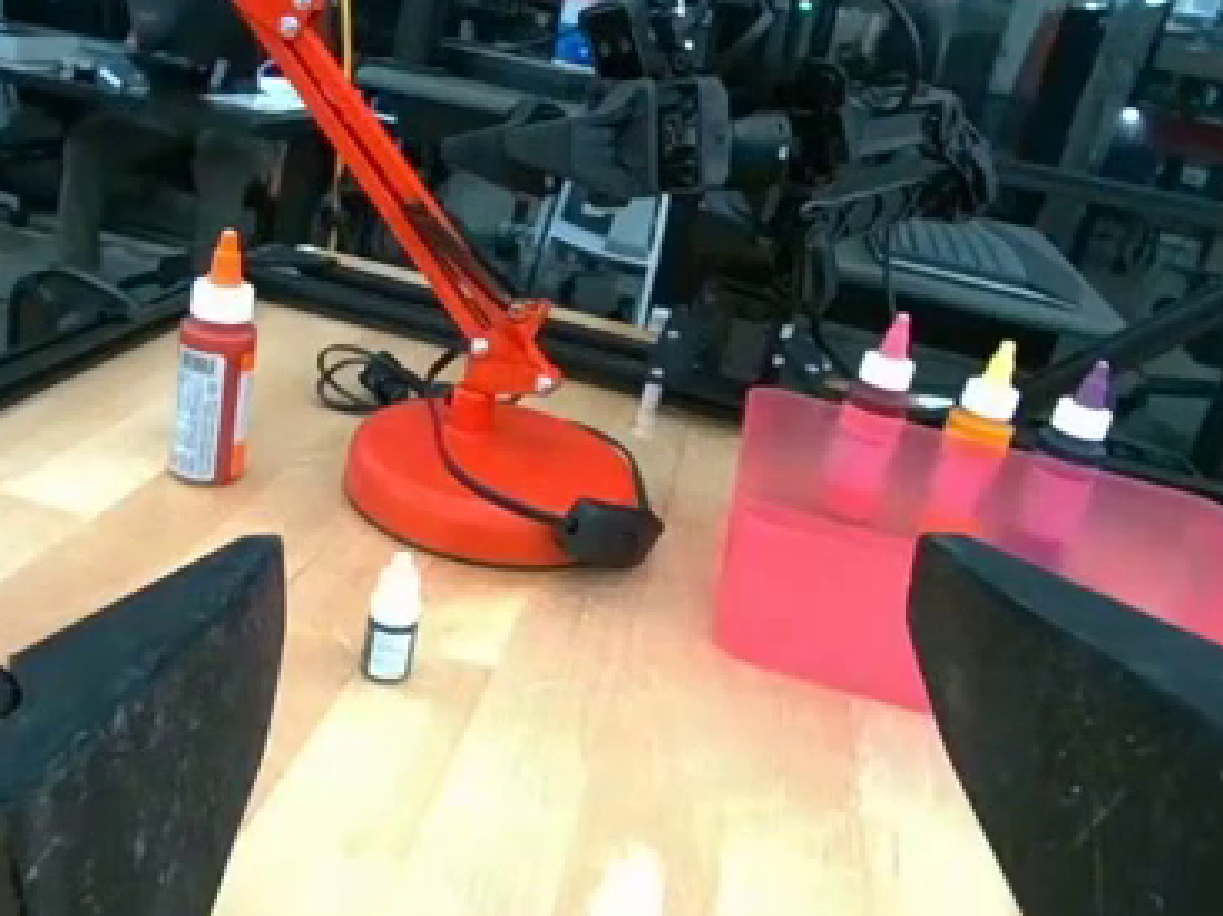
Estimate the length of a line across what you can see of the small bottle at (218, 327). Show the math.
Physical size ≈ 11.8 cm
Opposite edges: (205, 483), (227, 233)
Size in pixels = √((227 − 205)² + (483 − 233)²) = 251 px
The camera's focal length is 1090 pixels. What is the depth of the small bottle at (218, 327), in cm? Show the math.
Depth = focal length × physical size ÷ size in pixels = 1090 × 11.8 ÷ 251 = 51.2 cm
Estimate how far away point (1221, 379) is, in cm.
335.6
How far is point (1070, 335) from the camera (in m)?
0.977
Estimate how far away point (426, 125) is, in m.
1.089
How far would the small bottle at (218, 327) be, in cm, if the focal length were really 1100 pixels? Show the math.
Depth = focal length × physical size ÷ size in pixels = 1100 × 11.8 ÷ 251 = 51.7 cm
